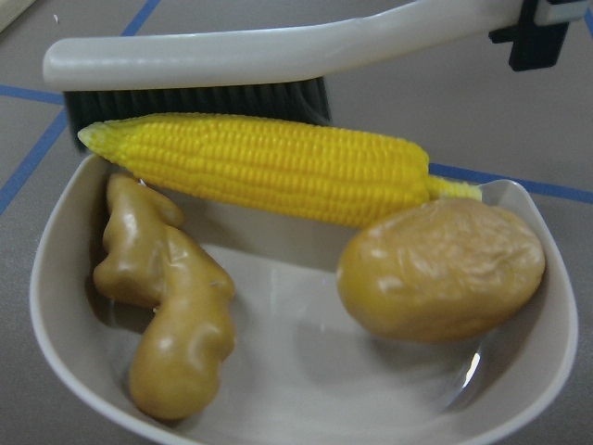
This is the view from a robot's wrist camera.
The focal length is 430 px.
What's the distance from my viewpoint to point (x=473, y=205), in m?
roughly 0.188 m

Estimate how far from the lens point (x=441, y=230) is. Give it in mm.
roughly 179 mm

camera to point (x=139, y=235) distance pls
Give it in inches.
roughly 7.6 in

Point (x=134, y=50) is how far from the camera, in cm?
roughly 19.4 cm

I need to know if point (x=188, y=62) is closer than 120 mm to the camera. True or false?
false

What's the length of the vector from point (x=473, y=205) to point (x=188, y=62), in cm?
roughly 14.2 cm

